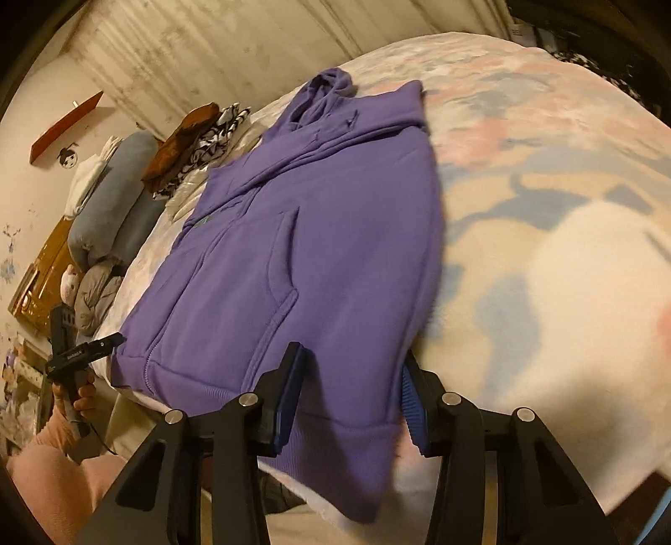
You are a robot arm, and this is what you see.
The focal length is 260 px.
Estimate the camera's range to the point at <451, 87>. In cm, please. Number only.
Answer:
36.6
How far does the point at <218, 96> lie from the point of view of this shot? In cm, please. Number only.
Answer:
141.3
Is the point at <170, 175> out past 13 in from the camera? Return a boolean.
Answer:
true
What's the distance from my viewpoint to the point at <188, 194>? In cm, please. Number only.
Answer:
73.0
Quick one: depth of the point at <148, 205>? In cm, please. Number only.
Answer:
110.0
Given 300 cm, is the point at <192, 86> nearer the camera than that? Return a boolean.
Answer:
true
